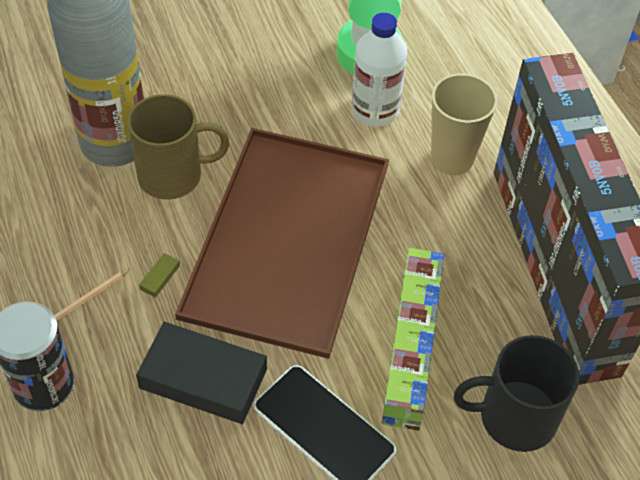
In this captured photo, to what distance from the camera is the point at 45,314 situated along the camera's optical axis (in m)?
1.094

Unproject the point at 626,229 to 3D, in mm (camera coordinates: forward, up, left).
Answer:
(1075, 10, -300)

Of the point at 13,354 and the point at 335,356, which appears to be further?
the point at 335,356

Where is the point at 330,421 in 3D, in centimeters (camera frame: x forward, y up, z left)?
(116.1, -19.2, -1.1)

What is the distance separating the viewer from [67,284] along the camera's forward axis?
1.258 meters

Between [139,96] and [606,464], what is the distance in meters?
0.670

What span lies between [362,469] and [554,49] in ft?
2.212

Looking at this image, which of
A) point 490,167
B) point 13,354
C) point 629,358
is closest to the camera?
point 13,354

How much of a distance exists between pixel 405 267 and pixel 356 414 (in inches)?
7.76

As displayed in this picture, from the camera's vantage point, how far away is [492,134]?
1.407 m

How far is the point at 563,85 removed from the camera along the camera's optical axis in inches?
46.55

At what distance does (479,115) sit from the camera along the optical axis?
4.391ft

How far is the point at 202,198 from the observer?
4.377 ft

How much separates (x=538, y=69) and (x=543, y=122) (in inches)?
2.57

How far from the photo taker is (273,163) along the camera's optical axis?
1365mm

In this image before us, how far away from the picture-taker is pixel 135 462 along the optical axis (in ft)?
3.731

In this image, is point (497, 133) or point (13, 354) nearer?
point (13, 354)
